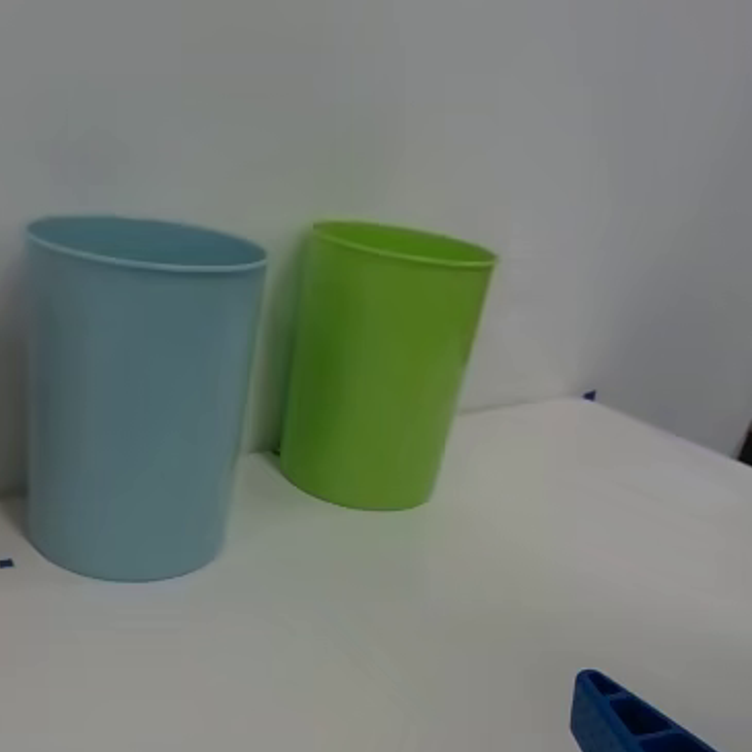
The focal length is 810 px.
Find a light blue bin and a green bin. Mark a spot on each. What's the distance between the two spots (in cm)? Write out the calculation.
Light blue bin: at (137, 367), depth ~ 49.6 cm
Green bin: at (382, 349), depth ~ 65.0 cm
Gap across the image ~ 17.4 cm
Depth gap = 65.0 - 49.6 = 15.4 cm
Distance = sqrt(gap across the image**2 + depth gap**2) = sqrt(17.4**2 + 15.4**2) = 23.2 cm
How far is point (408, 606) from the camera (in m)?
0.58
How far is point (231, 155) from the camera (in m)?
0.65
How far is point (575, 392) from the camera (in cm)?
107.5
